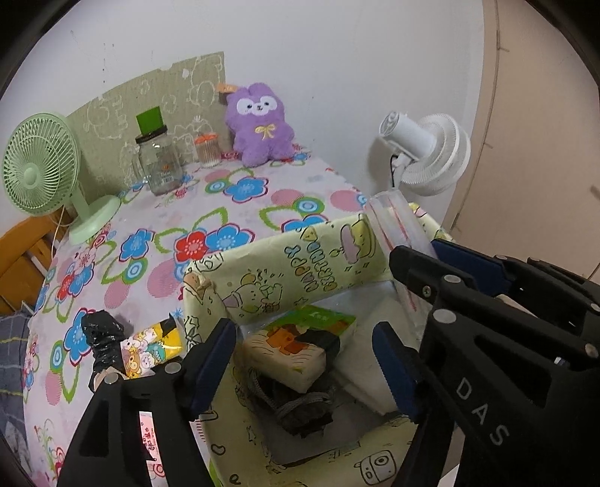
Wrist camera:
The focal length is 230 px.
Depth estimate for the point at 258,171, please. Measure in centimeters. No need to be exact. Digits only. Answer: 44
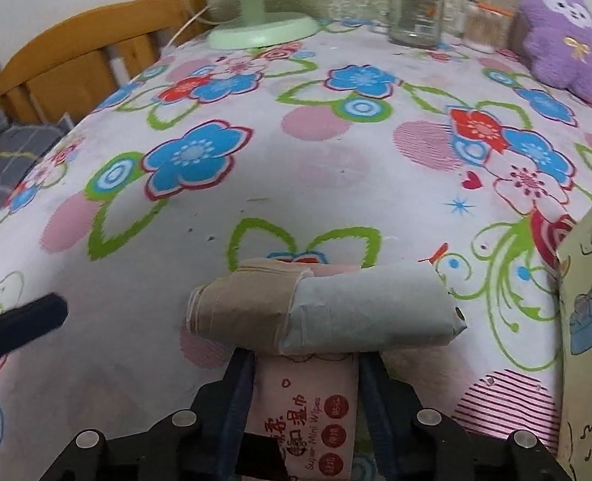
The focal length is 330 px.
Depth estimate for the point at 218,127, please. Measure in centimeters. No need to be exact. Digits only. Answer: 25
